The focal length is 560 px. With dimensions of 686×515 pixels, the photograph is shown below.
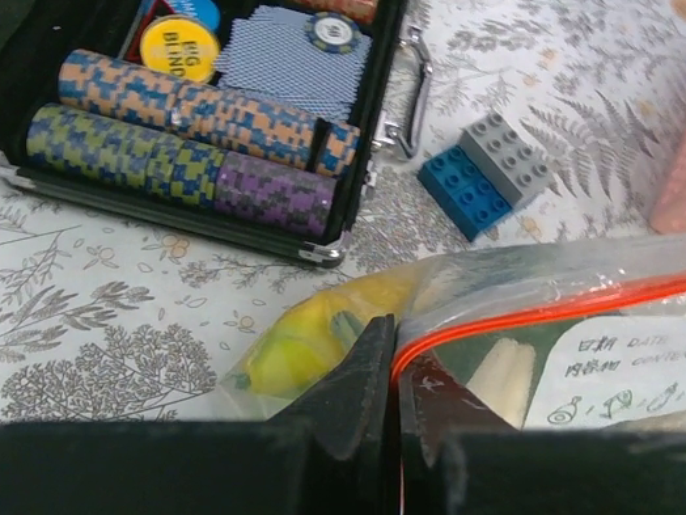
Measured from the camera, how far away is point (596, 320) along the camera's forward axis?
150 mm

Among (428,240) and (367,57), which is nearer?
(428,240)

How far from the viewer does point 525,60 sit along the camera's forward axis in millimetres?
473

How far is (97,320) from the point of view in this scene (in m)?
0.338

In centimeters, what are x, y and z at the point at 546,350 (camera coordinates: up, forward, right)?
(-2.6, 15.3, 5.7)

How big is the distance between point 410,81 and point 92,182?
0.243m

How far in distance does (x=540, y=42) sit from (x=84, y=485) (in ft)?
1.740

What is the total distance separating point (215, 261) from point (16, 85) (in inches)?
5.96

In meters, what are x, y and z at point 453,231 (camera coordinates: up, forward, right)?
(0.018, 0.392, 0.079)

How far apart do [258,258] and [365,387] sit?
277 millimetres

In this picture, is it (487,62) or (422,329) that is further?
(487,62)

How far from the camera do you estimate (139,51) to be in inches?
15.82

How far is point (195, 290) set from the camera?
0.353m

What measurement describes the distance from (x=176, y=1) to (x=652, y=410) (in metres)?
0.412

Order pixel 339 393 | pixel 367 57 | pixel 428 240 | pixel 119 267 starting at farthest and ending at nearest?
pixel 367 57 → pixel 428 240 → pixel 119 267 → pixel 339 393

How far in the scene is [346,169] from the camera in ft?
1.165

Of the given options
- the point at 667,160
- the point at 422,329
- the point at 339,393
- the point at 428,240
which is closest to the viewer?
the point at 339,393

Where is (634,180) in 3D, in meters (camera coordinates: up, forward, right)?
(0.063, 0.434, 0.236)

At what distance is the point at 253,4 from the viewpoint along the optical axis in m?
0.427

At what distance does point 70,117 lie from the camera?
33.6cm

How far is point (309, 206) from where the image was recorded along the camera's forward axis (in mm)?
335

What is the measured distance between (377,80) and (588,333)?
28.0cm

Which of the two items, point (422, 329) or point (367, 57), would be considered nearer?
point (422, 329)
